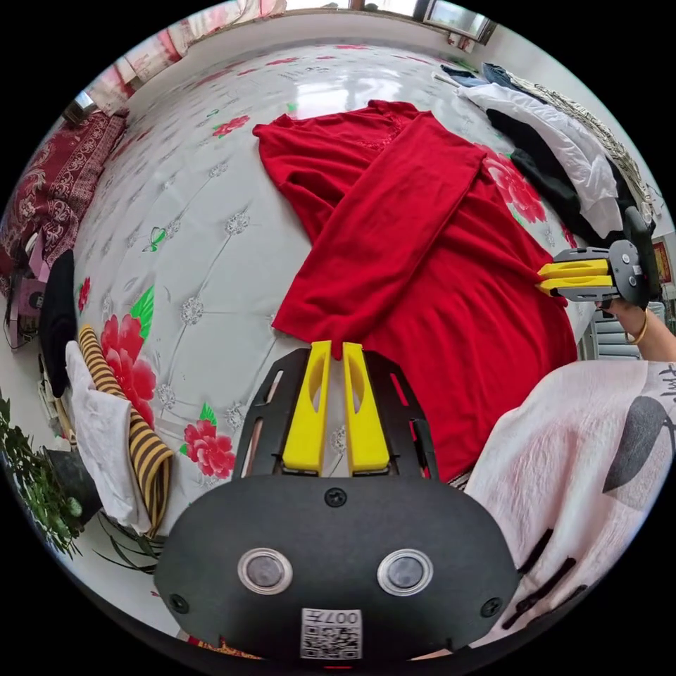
What's the as-the-crow-flies distance from the floral bedsheet @ column 190, row 232 to the red long sleeve @ column 422, row 267 in inches?
Answer:
That's roughly 10.4 inches.
Report the depth value at the spot at column 458, row 215. (Unit: inches)
Answer:
I'd estimate 6.7 inches.
quick q: the spot at column 310, row 460 farther from cam than the floral bedsheet @ column 190, row 232?
Answer:
Nope
Along the viewing direction, how far away is the red long sleeve @ column 422, row 267 in inches?
Answer:
The camera is 6.9 inches from the red long sleeve @ column 422, row 267.
